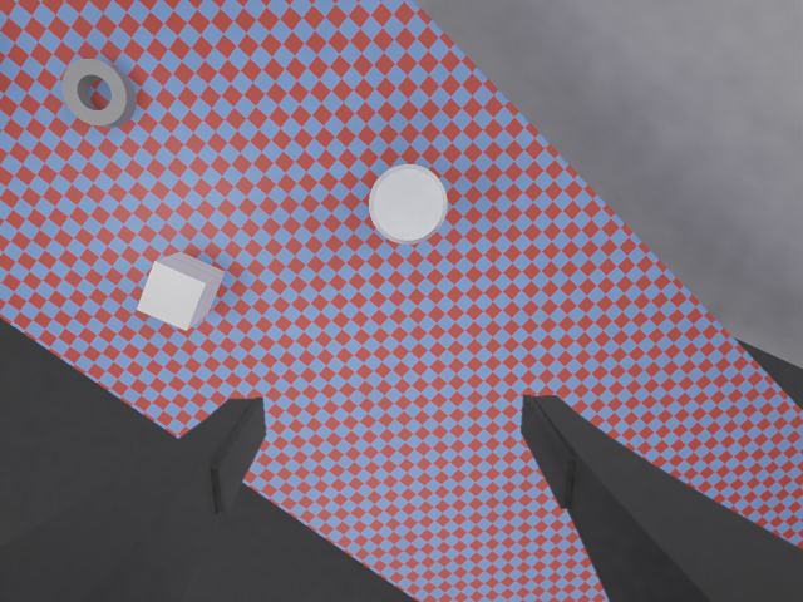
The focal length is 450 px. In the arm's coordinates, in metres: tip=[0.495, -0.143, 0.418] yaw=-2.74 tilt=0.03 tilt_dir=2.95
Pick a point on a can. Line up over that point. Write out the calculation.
Can: at (408, 203)
Where the gripper would land: (383, 231)
Offset right in the image: about 0.020 m
Offset up in the image: about 0.036 m
Image right, in the arm's axes = (cos(yaw), sin(yaw)) = (cos(-2.74), sin(-2.74)) = (-0.920, -0.391)
Image up, in the arm's axes = (-sin(yaw), cos(yaw)) = (0.391, -0.920)
Move = offset right * image right + offset up * image up = 0.020 * (-0.920, -0.391) + 0.036 * (0.391, -0.920) = (-0.004, -0.041) m
New position = tip + move = (0.495, -0.143) + (-0.004, -0.041) = (0.491, -0.184) m
Length of the move = sqrt((-0.004)^2 + (-0.041)^2) = 0.041 m
Lined up before the move (within 0.02 m)? 0.041 >= 0.02, so no
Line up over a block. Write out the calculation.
Block: at (180, 290)
Where the gripper would land: (383, 231)
Offset right in the image: about -0.203 m
Offset up in the image: about -0.051 m
Image right, in the arm's axes = (cos(yaw), sin(yaw)) = (cos(-2.74), sin(-2.74)) = (-0.920, -0.391)
Image up, in the arm's axes = (-sin(yaw), cos(yaw)) = (0.391, -0.920)
Move = offset right * image right + offset up * image up = -0.203 * (-0.920, -0.391) + (-0.051) * (0.391, -0.920) = (0.167, 0.126) m
New position = tip + move = (0.495, -0.143) + (0.167, 0.126) = (0.662, -0.017) m
Length of the move = sqrt(0.167^2 + 0.126^2) = 0.209 m
Lined up before the move (within 0.02 m)? 0.209 >= 0.02, so no
